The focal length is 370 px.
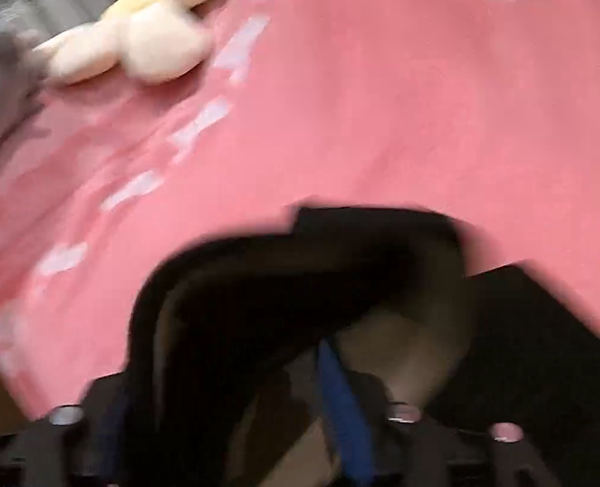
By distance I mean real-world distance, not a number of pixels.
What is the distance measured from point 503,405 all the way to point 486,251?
12.0 cm

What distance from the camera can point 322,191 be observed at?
13.32 inches

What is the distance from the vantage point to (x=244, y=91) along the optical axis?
1.594 feet

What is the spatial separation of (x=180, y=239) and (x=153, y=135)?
0.927ft

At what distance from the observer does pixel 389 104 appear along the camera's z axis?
13.72 inches

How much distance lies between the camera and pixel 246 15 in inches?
19.49

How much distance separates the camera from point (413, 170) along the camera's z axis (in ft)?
1.026

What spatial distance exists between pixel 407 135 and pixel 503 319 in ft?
0.652

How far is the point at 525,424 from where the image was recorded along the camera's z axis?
0.153 metres

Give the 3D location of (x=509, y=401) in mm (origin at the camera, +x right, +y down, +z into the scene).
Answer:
(118, 83, 165)

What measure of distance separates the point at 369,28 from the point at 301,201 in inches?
8.74

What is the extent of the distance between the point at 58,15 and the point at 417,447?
107.9cm

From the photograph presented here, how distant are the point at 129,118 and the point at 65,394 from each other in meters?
0.454

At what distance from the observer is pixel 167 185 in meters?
0.463

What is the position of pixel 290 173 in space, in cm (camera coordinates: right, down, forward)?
(-0.9, -7.2, 37.5)

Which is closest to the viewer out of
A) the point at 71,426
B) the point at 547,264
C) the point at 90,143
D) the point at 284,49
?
the point at 71,426

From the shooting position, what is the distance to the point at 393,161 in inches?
12.77

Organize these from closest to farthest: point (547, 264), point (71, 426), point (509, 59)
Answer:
point (71, 426) < point (547, 264) < point (509, 59)

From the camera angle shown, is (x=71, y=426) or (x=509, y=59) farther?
(x=509, y=59)

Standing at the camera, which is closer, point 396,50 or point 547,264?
point 547,264

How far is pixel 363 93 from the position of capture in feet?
1.214

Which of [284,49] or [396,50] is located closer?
[396,50]

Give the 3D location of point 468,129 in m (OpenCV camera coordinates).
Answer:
(0.158, -0.103, 0.305)
